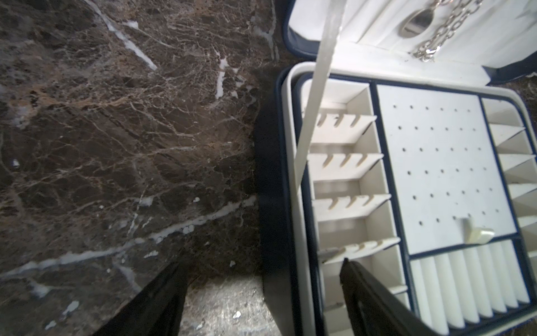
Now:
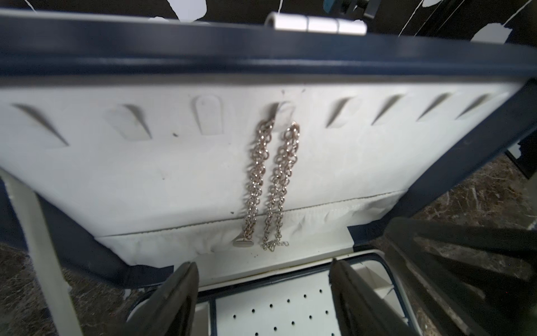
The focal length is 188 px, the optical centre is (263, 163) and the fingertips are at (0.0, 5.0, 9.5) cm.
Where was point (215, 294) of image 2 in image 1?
[374, 80]
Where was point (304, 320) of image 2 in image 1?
[455, 129]
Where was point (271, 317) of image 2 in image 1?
[426, 117]
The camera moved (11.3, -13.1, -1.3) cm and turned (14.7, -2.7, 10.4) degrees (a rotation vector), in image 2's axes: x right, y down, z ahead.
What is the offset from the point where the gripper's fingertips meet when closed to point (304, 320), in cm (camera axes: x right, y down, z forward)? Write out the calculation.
In image 1: (455, 129)
Lens distortion: small
Without the rotation = (455, 129) rotated by (-14.7, 2.7, -10.4) degrees = (461, 142)
Shift in y = 142 - 320 = -178 px
Pixels from centre = 142 - 163 = -21 px
Depth = (focal length * move down - pixels from centre * move ahead) / shift = (188 * (-13.1) - (-21) * (-1.3)) / (-178) = (-2462.8 - 27.3) / (-178) = -2490.1 / (-178) = 14.0 cm
Right of the camera: about 3.1 cm
Down from the camera: about 11.0 cm
From the fingertips = (right, down, depth) - fingertips = (3.1, 11.0, 14.0) - (0.0, 5.0, 9.5) = (3.1, 6.0, 4.5) cm
Between the fingers? no
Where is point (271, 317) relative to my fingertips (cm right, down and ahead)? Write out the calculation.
In image 1: (426, 117)
Lens distortion: small
Without the rotation = (426, 117) rotated by (-14.7, 2.7, -10.4) degrees = (427, 136)
Shift in y = 136 - 317 = -181 px
Pixels from centre = 136 - 163 = -27 px
Depth = (focal length * move down - pixels from centre * move ahead) / shift = (188 * (-13.1) - (-27) * (-1.3)) / (-181) = (-2462.8 - 35.1) / (-181) = -2497.9 / (-181) = 13.8 cm
Right of the camera: about 0.6 cm
Down from the camera: about 10.6 cm
From the fingertips = (right, down, depth) - fingertips = (0.6, 10.6, 13.8) - (0.0, 5.0, 9.5) = (0.6, 5.6, 4.3) cm
Between the fingers? no
